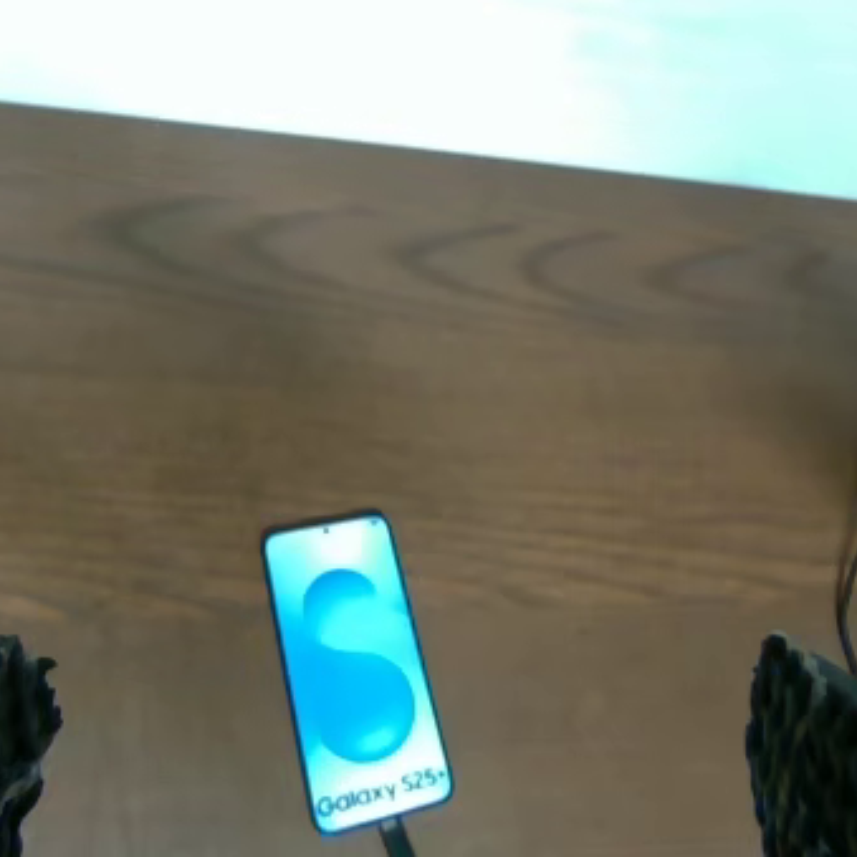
up or down in the cam view to aim at the phone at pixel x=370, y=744
A) up
B) down
B
For alignment with the phone, what lateral step should the arm take?
left 2.0 cm
Is the phone beyond where the jaws end up after a 35 cm advance along their pointing direction?
A) No
B) Yes
A
